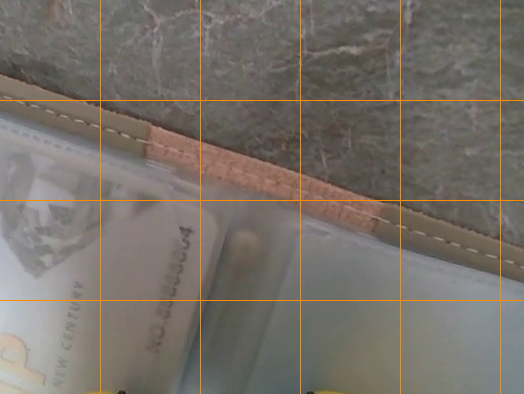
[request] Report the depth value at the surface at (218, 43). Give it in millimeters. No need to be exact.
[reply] 88
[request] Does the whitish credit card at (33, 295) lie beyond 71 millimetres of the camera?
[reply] Yep.
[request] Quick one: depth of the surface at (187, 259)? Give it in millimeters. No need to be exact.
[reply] 90
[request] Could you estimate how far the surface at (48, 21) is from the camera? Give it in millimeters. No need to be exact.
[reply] 91
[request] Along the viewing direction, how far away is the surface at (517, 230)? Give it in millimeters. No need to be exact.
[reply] 88
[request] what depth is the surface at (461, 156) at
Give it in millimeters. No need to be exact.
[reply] 87
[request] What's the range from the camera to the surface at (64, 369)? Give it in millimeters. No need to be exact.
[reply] 98
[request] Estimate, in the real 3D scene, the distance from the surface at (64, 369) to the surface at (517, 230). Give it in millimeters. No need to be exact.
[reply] 91
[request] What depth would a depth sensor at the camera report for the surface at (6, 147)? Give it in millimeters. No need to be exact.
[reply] 93
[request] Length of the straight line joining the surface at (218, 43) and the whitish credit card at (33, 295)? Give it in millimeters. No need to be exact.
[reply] 62
